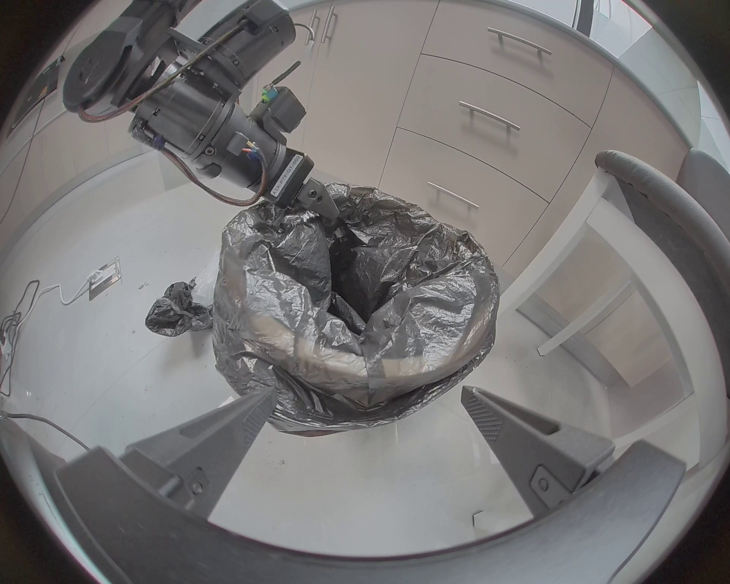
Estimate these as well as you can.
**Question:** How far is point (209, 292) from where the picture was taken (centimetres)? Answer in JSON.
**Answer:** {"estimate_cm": 28.8}

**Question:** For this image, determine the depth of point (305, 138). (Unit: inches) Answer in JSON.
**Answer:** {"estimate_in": 24.3}

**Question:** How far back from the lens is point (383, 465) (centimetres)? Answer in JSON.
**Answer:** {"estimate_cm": 23.7}

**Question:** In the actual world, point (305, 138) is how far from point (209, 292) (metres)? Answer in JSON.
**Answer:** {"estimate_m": 0.672}

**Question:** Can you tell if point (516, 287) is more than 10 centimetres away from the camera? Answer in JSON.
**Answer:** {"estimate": true}

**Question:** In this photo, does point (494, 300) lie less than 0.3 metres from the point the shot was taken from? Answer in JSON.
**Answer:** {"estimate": true}

